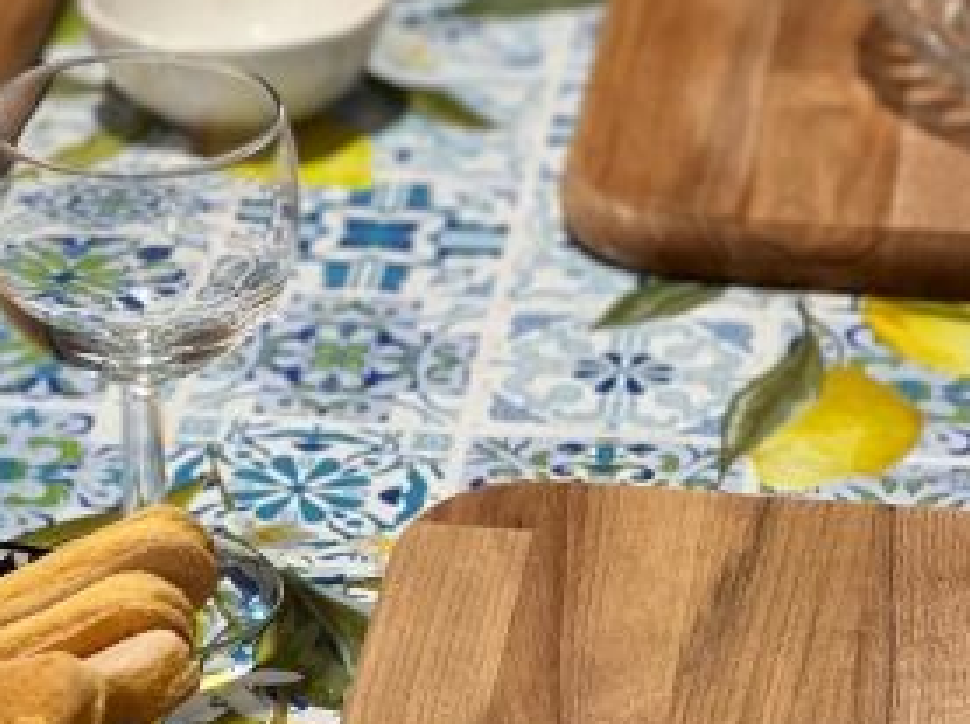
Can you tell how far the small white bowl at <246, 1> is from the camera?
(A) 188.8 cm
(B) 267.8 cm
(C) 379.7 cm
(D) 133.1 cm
(A) 188.8 cm
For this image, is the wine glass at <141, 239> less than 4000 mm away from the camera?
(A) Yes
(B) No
(A) Yes
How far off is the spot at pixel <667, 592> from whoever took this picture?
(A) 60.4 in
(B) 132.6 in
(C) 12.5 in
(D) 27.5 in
(A) 60.4 in
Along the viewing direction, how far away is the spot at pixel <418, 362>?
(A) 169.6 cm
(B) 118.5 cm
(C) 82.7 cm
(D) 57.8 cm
(A) 169.6 cm
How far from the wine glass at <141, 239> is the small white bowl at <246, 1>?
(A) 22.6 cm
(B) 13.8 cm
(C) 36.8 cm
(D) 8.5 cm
(C) 36.8 cm
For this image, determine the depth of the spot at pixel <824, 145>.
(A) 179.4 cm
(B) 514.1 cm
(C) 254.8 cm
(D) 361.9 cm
(A) 179.4 cm
